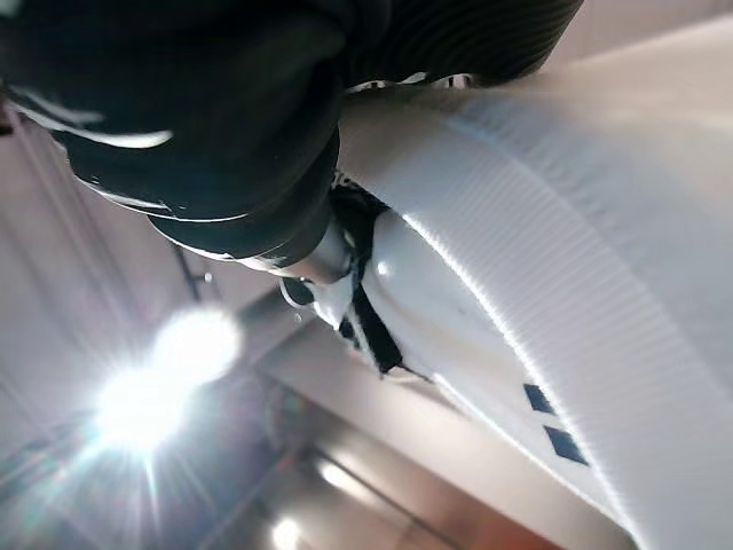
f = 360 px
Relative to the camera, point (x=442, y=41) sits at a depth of 7cm.
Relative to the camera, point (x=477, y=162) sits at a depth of 6cm.
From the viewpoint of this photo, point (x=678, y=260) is 5cm away.
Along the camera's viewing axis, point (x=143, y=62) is 4cm out.
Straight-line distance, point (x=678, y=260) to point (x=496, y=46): 5cm.
